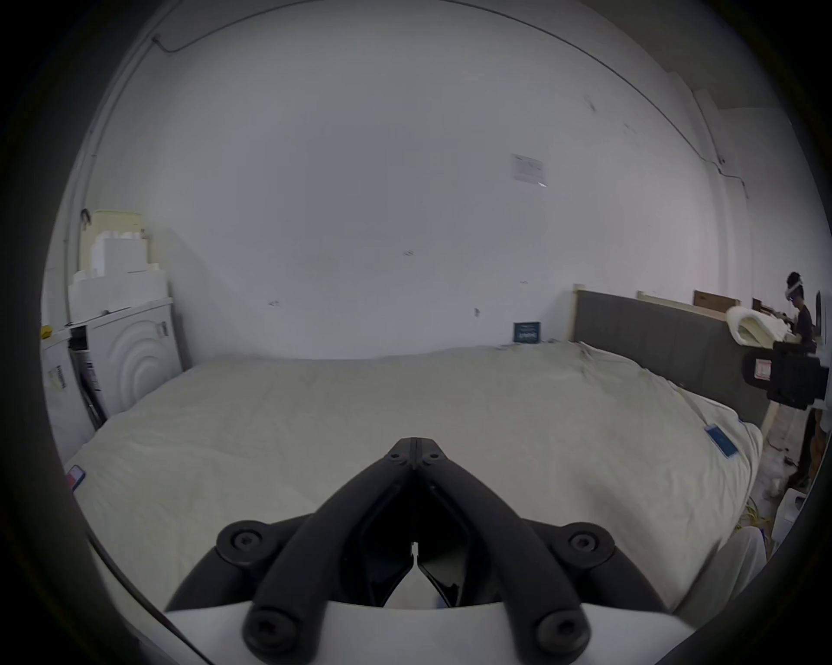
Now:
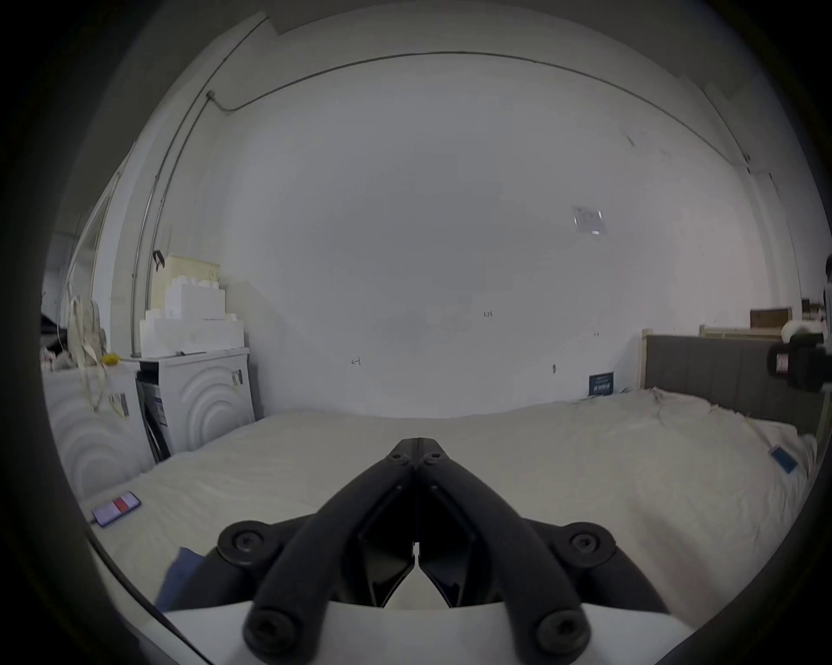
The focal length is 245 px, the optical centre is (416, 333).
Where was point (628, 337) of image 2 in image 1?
[558, 290]
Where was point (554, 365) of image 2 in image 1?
[476, 309]
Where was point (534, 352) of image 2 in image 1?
[455, 295]
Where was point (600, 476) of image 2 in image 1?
[509, 424]
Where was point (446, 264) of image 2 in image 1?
[368, 201]
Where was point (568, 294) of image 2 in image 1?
[496, 239]
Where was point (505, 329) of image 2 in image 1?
[425, 270]
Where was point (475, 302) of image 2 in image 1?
[396, 241]
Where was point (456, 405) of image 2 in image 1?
[375, 346]
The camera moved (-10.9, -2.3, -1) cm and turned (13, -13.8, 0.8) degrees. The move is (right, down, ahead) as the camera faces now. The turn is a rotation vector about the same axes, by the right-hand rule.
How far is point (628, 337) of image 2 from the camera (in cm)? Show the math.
Same point in image 1: (558, 290)
Lens distortion: too large to triangulate
Depth by eye ~ 105.2 cm
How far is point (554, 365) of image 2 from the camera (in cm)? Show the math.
Same point in image 1: (476, 309)
Lens distortion: too large to triangulate
Depth by eye ~ 109.2 cm
